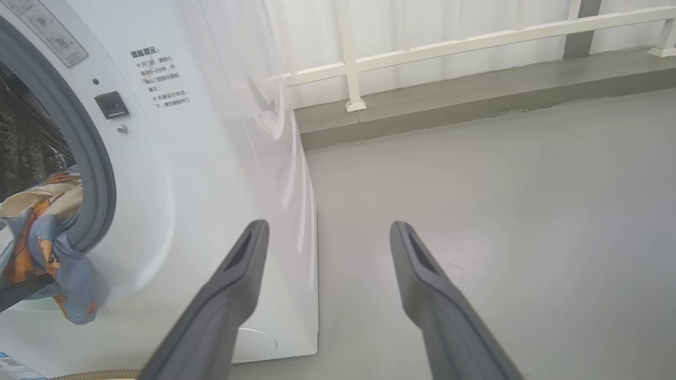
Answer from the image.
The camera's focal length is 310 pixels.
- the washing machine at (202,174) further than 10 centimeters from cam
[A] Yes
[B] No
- A
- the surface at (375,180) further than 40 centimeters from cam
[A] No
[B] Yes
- B
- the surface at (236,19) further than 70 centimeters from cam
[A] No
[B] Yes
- A
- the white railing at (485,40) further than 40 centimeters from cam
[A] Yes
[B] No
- A
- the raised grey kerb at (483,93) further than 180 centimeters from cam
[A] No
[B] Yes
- A
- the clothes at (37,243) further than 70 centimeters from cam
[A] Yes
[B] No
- B
